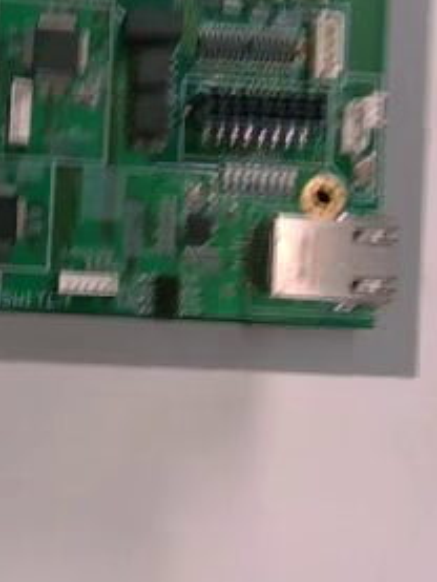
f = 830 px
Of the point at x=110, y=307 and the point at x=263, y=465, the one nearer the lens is the point at x=110, y=307.
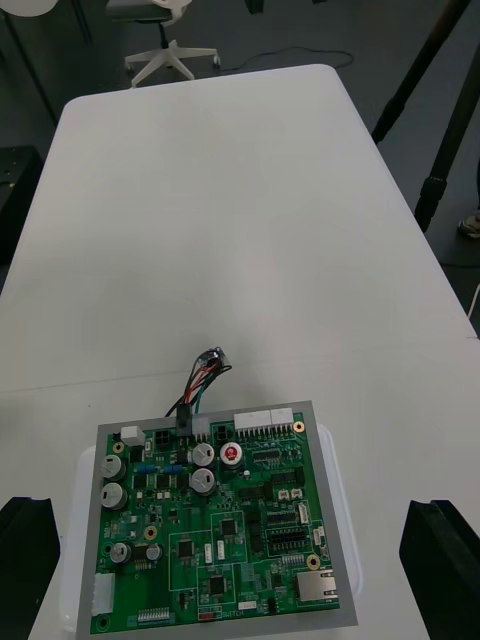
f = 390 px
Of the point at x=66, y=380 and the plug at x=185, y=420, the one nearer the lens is the plug at x=185, y=420.
